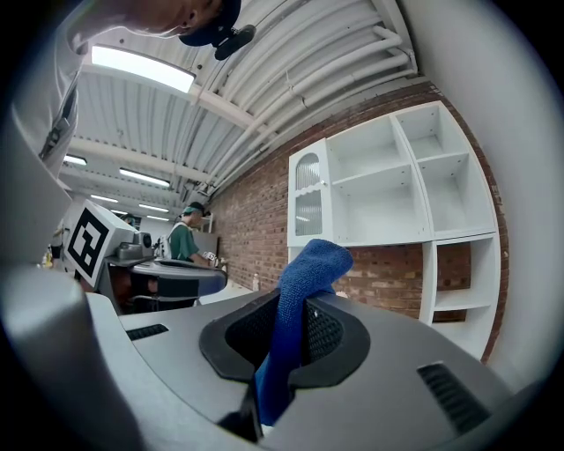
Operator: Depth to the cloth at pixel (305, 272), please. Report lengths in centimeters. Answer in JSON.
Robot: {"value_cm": 9.9}
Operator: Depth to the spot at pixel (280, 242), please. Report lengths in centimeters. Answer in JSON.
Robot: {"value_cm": 127.4}
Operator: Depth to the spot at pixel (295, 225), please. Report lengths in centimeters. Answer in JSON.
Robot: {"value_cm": 76.3}
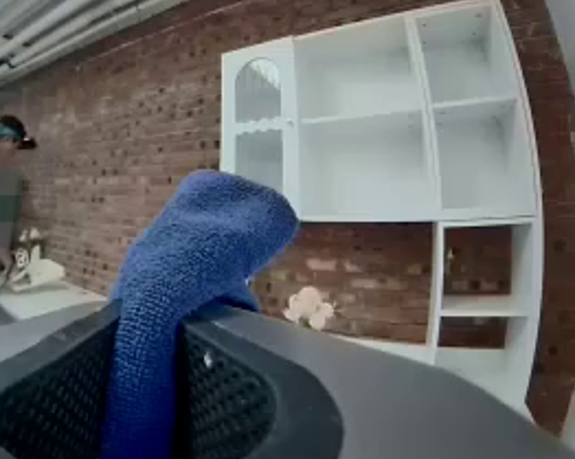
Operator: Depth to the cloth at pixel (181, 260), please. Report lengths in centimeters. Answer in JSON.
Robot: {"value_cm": 10.1}
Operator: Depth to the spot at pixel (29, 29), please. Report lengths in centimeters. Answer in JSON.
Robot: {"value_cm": 148.5}
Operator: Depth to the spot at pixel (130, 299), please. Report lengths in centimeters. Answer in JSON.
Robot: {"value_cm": 9.5}
